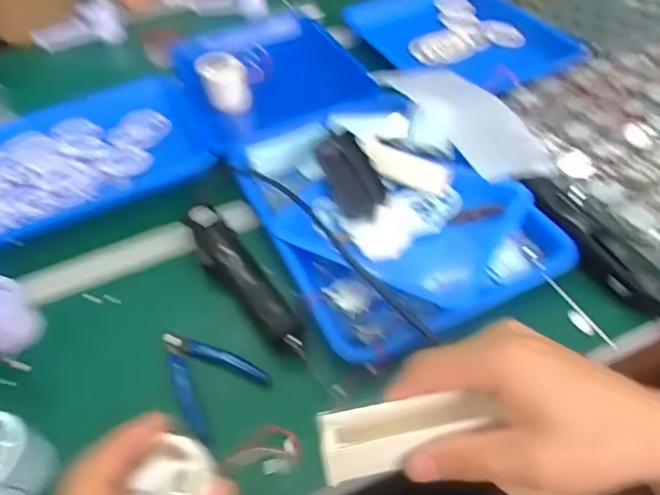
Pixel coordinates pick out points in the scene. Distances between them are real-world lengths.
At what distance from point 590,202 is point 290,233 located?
31.4 centimetres

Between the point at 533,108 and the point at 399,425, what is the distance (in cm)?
48.4

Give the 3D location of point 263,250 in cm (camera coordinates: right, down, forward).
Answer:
(-6.9, 0.3, 52.0)

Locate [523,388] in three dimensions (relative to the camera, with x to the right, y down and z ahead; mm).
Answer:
(99, 72, 253)

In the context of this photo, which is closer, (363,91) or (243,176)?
(243,176)

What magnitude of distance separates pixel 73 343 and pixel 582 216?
1.728 feet

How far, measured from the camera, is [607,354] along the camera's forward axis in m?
0.434

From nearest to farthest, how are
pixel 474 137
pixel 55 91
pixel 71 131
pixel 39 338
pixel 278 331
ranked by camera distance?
pixel 278 331 < pixel 39 338 < pixel 474 137 < pixel 71 131 < pixel 55 91

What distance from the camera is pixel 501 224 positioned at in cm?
49.7

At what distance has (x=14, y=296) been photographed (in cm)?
47.6

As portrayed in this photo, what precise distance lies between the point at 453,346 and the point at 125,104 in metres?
0.674

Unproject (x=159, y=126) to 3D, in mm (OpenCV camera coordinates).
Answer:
(-248, -176, 729)

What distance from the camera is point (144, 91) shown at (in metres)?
0.774

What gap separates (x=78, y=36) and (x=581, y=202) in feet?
2.842

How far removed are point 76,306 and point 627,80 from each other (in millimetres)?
720

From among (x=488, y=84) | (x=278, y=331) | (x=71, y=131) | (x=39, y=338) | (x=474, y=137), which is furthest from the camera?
(x=71, y=131)

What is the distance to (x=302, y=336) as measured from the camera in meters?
0.451

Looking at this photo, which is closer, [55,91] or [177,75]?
[177,75]

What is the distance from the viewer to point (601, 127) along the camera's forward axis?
0.597 meters

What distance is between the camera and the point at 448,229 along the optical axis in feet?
1.667

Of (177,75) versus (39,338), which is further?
(177,75)

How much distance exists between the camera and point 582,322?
0.441 metres

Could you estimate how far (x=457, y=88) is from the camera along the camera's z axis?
579mm
